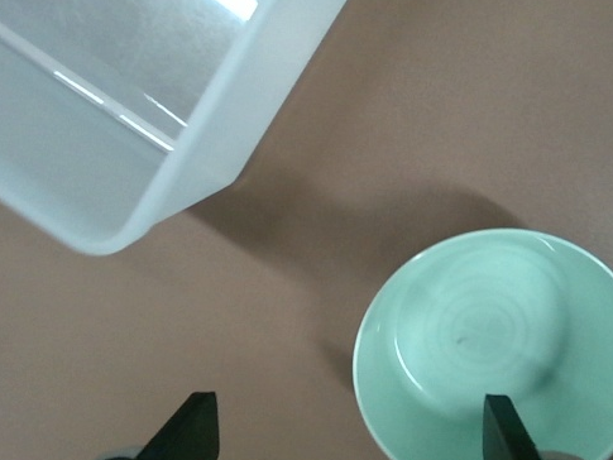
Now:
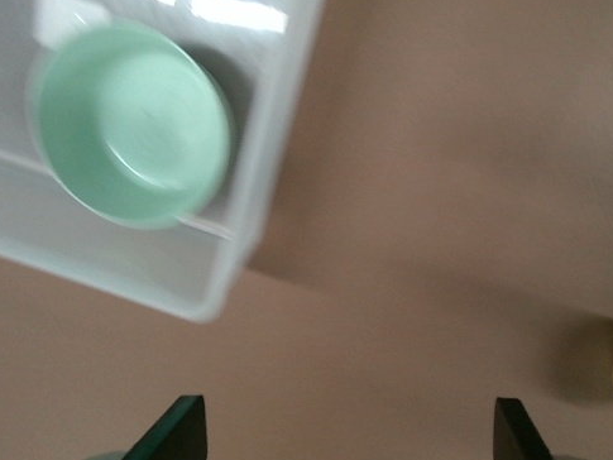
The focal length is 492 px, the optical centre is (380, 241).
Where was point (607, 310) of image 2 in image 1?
out of view
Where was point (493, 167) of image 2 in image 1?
[604, 170]
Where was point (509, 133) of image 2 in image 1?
out of view
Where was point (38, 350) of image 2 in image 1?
out of view
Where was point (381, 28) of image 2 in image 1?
out of view
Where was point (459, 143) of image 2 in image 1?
[567, 122]
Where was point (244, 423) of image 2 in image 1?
hidden
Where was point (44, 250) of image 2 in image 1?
out of view
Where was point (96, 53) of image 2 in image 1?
out of view
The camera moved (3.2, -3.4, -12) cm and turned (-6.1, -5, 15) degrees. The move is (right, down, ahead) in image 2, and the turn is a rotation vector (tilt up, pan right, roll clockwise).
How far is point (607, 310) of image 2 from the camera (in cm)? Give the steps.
Same point in image 1: out of view, so can't triangulate
Depth by eye: about 35.8 cm
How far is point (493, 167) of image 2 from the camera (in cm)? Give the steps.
Same point in image 1: (604, 170)
Lens distortion: small
Without the rotation = (604, 170) rotated by (6.1, 5, -15) degrees = (629, 45)
Disparity in x = 629 - 493 = 136 px
Pixels from centre = 629 - 380 = 249 px
Depth = (focal length * move right - pixels from centre * move ahead) / disparity = (492 * 3.2 - 249 * (-12)) / 136 = (1574.4 - (-2988)) / 136 = 4562.4 / 136 = 33.5 cm
